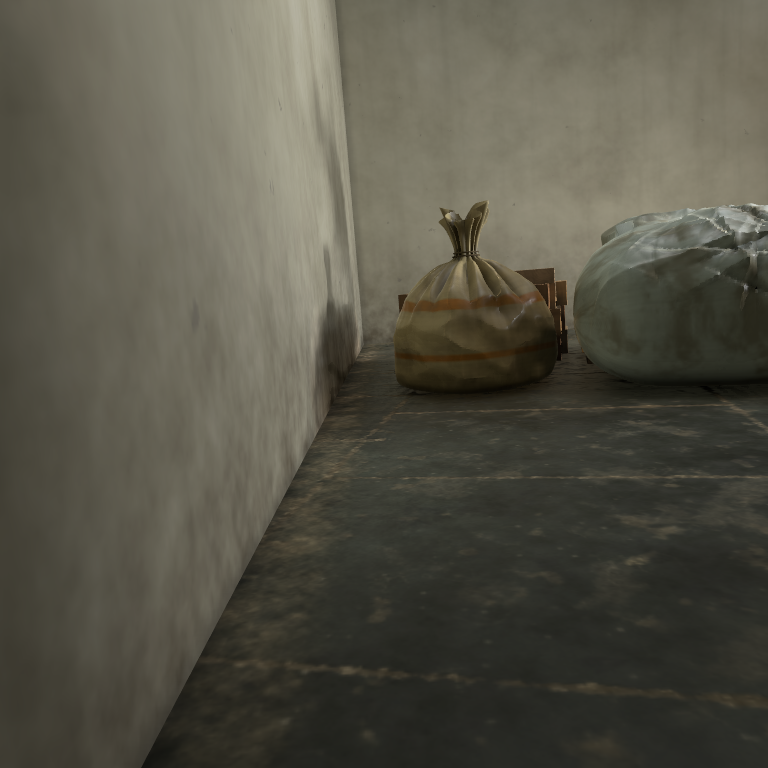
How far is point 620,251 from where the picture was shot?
181.8 centimetres

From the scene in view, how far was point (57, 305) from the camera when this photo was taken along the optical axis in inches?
17.15

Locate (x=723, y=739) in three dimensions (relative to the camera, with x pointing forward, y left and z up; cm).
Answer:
(49.0, -26.6, -27.8)

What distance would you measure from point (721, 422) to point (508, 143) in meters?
2.96

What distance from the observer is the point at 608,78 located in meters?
3.86

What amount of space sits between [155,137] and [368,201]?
348.1cm

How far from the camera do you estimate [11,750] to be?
13.90 inches

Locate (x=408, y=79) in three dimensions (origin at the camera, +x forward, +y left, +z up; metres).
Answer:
(3.884, -0.152, 1.890)

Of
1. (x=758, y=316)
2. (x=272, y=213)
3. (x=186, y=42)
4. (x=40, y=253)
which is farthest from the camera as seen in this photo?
(x=758, y=316)

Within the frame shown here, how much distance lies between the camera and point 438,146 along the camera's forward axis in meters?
3.94

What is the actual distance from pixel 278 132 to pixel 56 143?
103.3 centimetres

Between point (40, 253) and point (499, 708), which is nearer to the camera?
point (40, 253)

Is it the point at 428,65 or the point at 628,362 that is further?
the point at 428,65

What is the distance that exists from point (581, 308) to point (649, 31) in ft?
9.28

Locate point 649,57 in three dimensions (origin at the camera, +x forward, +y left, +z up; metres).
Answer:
(3.840, -1.630, 2.004)

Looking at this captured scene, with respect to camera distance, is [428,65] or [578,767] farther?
[428,65]

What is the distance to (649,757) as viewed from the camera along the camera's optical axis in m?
0.48

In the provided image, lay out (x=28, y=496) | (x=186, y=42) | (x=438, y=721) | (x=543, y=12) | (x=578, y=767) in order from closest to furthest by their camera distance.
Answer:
(x=28, y=496), (x=578, y=767), (x=438, y=721), (x=186, y=42), (x=543, y=12)

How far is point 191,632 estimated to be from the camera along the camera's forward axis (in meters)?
0.64

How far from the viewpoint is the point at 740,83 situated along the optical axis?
3855mm

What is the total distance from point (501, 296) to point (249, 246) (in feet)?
3.72

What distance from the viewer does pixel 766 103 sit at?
3870 mm

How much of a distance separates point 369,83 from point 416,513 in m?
3.55
